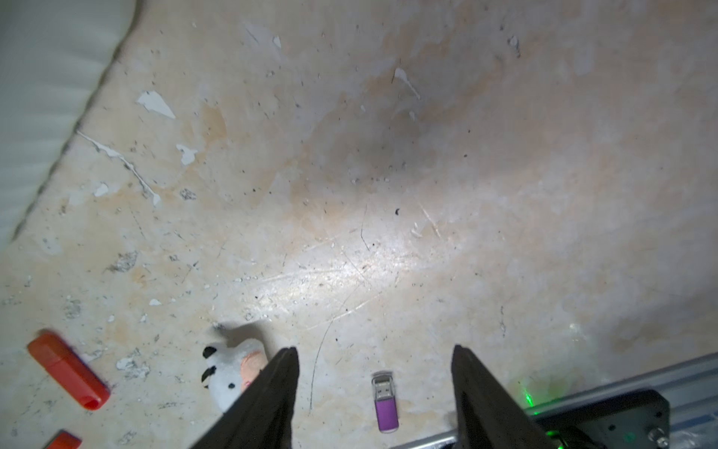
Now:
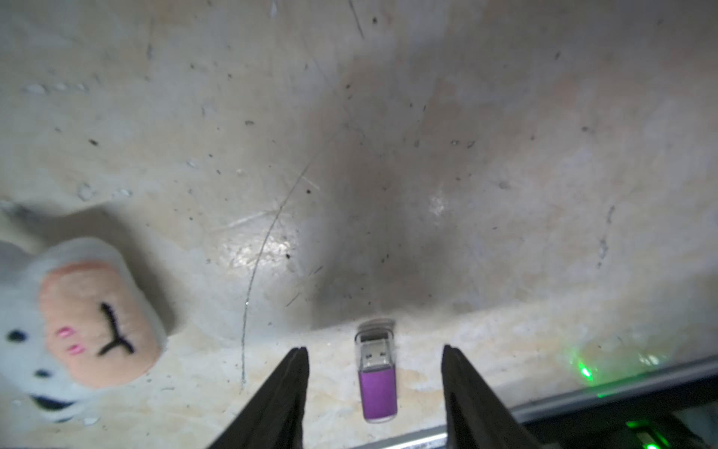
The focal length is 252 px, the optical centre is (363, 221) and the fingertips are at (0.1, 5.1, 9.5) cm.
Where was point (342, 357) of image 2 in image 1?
[365, 392]
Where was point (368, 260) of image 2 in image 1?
[376, 339]
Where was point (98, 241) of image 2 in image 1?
[256, 340]
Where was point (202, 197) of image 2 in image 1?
[298, 315]
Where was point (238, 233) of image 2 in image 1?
[313, 331]
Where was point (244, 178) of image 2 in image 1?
[317, 305]
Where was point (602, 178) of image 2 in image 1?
[491, 294]
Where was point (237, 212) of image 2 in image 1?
[313, 321]
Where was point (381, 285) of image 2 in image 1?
[384, 352]
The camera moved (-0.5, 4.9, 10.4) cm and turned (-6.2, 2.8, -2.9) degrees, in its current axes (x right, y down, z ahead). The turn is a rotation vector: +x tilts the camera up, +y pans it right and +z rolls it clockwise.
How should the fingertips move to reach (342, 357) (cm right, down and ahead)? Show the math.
Same point in image 1: (365, 392)
Lens distortion: small
Without the rotation = (365, 392) rotated by (6.2, -2.8, 2.9) degrees = (345, 355)
Shift in x = 345 - 342 = 3 px, too small to triangulate
Estimated depth ≈ 11.8 cm
Right of the camera ≈ -1.0 cm
Down from the camera ≈ 6.0 cm
From the fingertips = (right, down, depth) - fingertips = (-1.0, 6.0, 11.8) - (0.1, 5.1, 9.5) = (-1.1, 0.9, 2.3) cm
Between the fingers? no
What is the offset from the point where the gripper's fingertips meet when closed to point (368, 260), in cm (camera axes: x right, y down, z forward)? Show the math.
Same point in image 1: (376, 339)
Lens distortion: small, but non-square pixels can throw off triangulation
Estimated depth ≈ 10.0 cm
Right of the camera = (x - centre x) × depth / focal length = (368 - 363) × 10.0 / 252 = 0.2 cm
Down from the camera = (y - centre y) × depth / focal length = (260 - 221) × 10.0 / 252 = 1.5 cm
From the fingertips = (right, down, depth) - fingertips = (0.2, 1.5, 10.0) - (0.1, 5.1, 9.5) = (0.1, -3.6, 0.5) cm
Between the fingers? no
